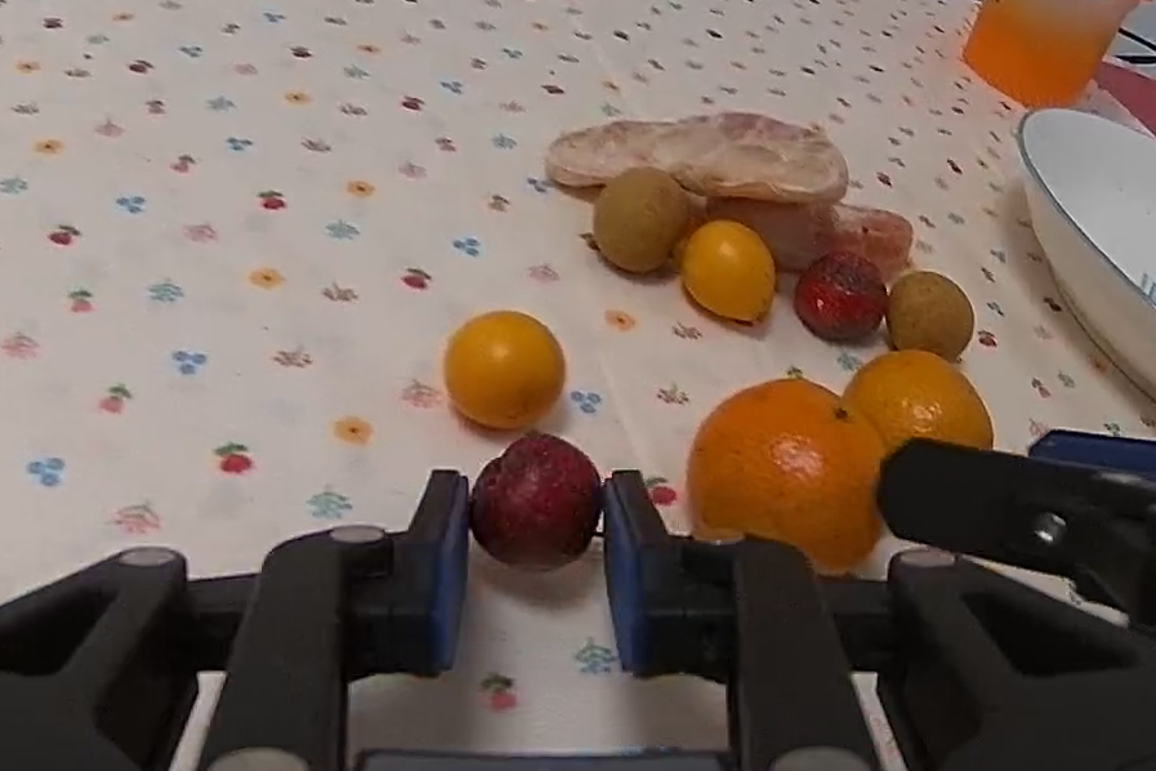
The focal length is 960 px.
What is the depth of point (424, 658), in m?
0.100
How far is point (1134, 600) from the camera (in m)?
0.108
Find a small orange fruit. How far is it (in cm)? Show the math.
Pixel: (503, 362)
Endpoints: (443, 369), (565, 369)
Size in pixels = 565 - 443 = 122 px
Real size ~ 2.5 cm
Depth = focal length * real size / size in pixels = 960 * 2.5 / 122 = 19.7 cm
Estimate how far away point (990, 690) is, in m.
0.067
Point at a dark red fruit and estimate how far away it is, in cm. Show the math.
Pixel: (539, 497)
Endpoints: (522, 567), (549, 434)
Size in pixels = sqrt((549 - 522)**2 + (567 - 434)**2) = 136 px
Real size ~ 2.3 cm
Depth = focal length * real size / size in pixels = 960 * 2.3 / 136 = 16.2 cm
